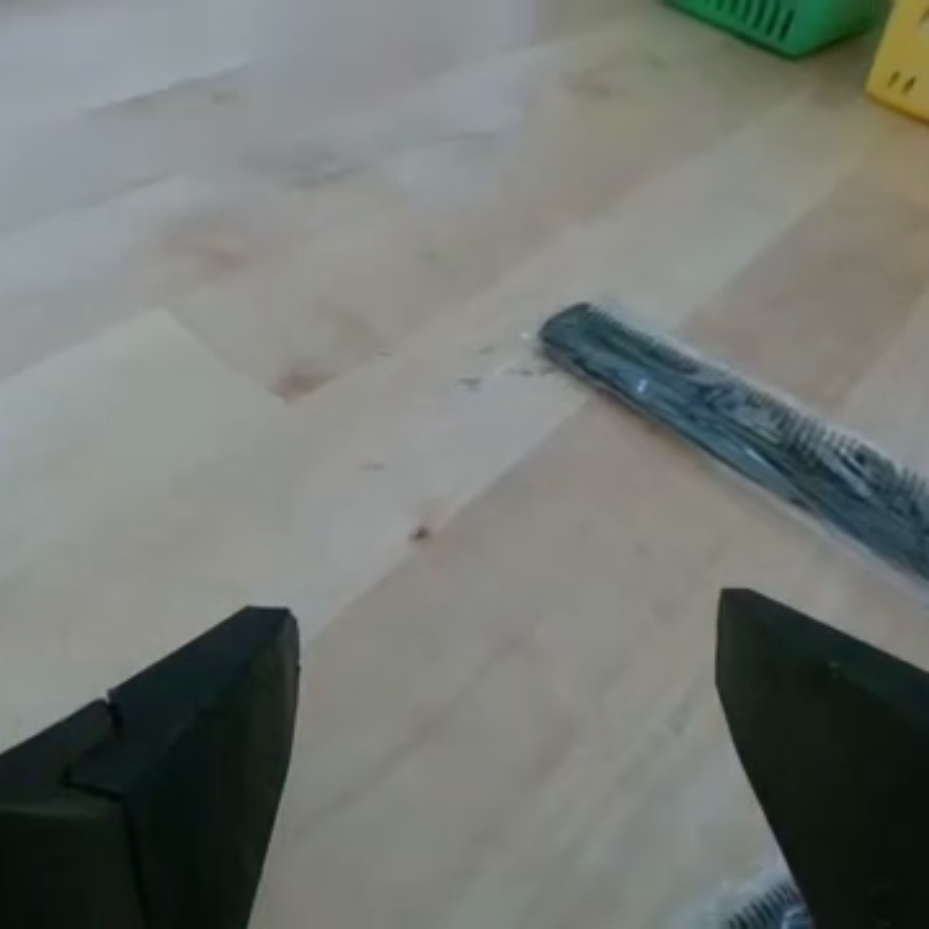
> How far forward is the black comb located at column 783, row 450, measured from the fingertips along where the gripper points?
9.3 centimetres.
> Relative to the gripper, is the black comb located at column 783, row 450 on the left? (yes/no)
No.
